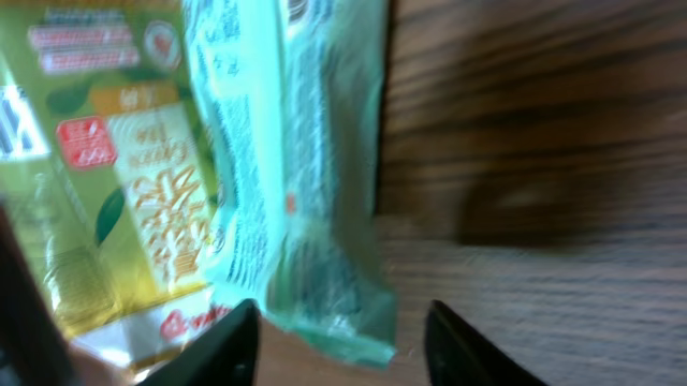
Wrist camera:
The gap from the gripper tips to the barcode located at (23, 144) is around 10.5 cm.
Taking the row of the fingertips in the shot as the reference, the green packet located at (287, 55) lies above it.
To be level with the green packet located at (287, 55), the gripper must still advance 2.0 cm.
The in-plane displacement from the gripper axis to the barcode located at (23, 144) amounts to 9.3 cm to the left and 4.2 cm up.
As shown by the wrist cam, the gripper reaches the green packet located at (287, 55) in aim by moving up.
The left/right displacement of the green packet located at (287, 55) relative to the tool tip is 1.3 cm to the left.
